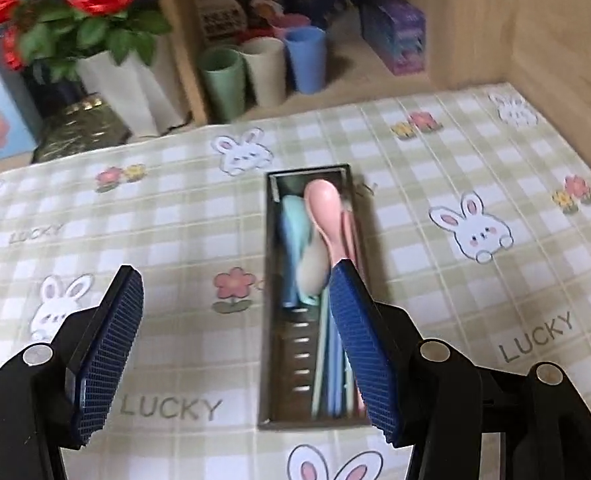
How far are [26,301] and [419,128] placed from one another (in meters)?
0.574

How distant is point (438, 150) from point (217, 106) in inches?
13.88

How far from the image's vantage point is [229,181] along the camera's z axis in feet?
1.713

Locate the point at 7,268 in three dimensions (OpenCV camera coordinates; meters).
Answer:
(-0.378, 0.053, 0.448)

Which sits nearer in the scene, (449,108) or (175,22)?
(175,22)

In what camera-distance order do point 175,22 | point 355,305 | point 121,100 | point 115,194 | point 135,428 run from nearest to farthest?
point 355,305 < point 135,428 < point 175,22 < point 115,194 < point 121,100

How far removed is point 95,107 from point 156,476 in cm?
73.5

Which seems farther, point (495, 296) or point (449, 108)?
point (449, 108)

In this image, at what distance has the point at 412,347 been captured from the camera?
0.292ft

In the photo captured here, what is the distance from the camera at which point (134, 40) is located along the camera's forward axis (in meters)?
0.436

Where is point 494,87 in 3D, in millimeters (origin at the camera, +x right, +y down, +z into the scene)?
(355, -244, 613)

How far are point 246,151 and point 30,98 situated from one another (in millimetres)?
498

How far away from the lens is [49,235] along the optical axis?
1.587ft

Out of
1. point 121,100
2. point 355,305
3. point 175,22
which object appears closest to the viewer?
point 355,305

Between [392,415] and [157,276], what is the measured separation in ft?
1.293

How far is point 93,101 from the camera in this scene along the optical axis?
771 millimetres

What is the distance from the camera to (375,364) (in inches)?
3.45

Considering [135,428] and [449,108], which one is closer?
[135,428]

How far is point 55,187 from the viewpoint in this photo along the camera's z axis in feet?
1.808

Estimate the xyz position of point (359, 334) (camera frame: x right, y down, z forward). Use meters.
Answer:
(0.016, 0.024, 0.100)

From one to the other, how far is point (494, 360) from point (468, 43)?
48.7 cm

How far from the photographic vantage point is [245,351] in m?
0.368

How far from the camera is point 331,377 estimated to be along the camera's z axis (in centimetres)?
34.1
